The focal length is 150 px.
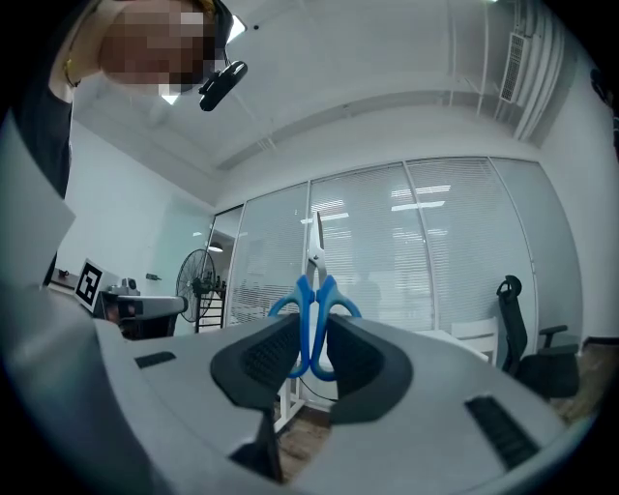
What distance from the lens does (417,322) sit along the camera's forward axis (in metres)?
0.823

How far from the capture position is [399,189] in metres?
1.114

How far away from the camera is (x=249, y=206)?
1818 millimetres

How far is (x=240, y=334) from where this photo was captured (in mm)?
68

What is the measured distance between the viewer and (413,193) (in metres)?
1.050

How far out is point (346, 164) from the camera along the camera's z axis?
53.75 inches

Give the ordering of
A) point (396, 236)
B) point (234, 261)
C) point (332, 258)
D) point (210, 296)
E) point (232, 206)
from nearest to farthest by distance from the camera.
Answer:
point (396, 236)
point (332, 258)
point (210, 296)
point (234, 261)
point (232, 206)

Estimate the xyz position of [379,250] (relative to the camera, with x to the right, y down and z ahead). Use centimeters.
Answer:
(51.6, 5.3, 107.2)

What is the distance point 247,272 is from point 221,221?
1.166 meters

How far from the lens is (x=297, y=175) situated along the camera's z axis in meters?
1.594

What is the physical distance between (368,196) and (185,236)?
2.507m

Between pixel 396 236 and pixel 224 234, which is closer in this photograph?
pixel 396 236

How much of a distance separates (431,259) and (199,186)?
3.193m

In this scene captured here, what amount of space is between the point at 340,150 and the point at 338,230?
958mm

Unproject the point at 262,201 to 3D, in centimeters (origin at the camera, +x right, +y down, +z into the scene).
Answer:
(-63.3, -53.4, 173.2)

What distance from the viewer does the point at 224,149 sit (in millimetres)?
1952

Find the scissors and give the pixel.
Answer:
(311, 324)

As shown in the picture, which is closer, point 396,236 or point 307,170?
point 396,236
